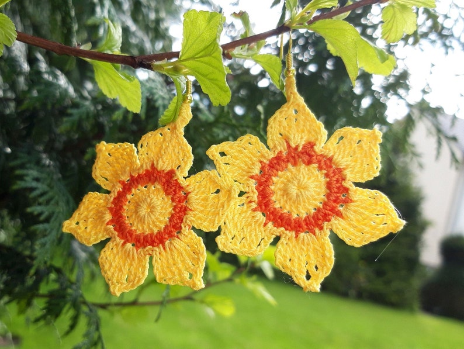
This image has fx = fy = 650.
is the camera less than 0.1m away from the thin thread No
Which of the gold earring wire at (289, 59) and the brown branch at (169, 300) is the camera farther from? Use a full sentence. Depth comparison of the gold earring wire at (289, 59) and the brown branch at (169, 300): the farther is the brown branch.
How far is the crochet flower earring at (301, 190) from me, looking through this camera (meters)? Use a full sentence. Seen from the camera, the crochet flower earring at (301, 190) lies at a depth of 0.202m.
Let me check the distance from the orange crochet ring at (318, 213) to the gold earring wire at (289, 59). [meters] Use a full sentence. The vector from the orange crochet ring at (318, 213) to the gold earring wire at (289, 59) has a length of 0.049m.
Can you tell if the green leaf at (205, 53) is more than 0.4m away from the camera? No
